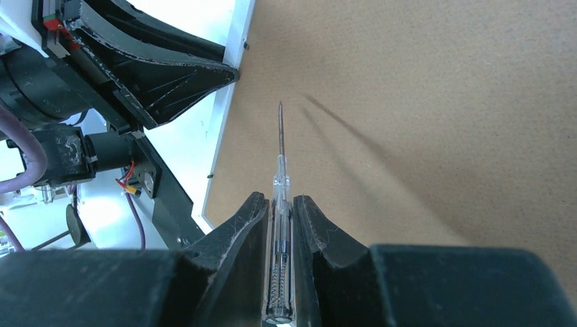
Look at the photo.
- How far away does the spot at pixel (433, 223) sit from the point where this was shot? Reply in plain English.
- Roughly 17.1cm from the viewpoint.
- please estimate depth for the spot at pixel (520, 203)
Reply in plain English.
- 14.1cm.
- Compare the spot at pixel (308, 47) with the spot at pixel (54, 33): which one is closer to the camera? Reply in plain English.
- Closer: the spot at pixel (54, 33)
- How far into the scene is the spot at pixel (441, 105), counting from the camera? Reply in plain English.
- Approximately 15.5cm.
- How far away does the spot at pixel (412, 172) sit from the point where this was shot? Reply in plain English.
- It's about 17.3cm away.
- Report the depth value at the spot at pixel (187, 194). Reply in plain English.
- I'd say 41.0cm.
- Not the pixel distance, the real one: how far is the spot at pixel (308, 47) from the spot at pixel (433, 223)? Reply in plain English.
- It comes to 13.8cm.
